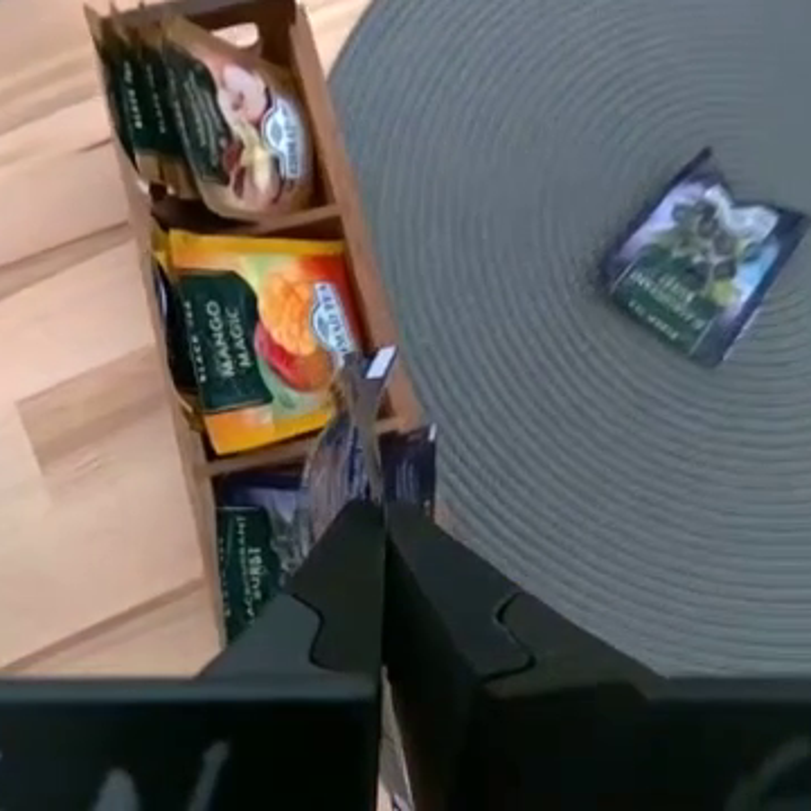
For my lab report, what is the width of the dark blue tea sachet, in centimeters? Roughly is fine. Leave out the unit. -> 6
